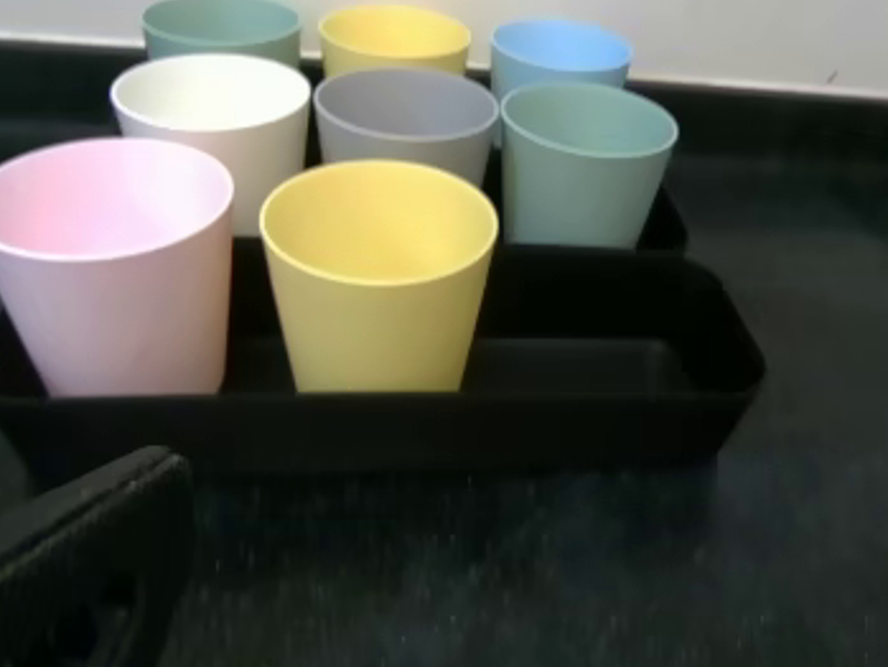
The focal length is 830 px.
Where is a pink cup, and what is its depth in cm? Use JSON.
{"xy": [105, 260], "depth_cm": 22.5}
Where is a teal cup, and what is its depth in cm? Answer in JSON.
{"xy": [586, 161], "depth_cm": 32.9}
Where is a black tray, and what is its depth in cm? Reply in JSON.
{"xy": [512, 413], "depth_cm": 27.3}
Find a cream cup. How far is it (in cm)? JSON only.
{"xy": [209, 108], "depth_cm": 35.5}
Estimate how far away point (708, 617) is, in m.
0.26
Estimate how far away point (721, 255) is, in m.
0.45
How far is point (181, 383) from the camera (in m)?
0.27
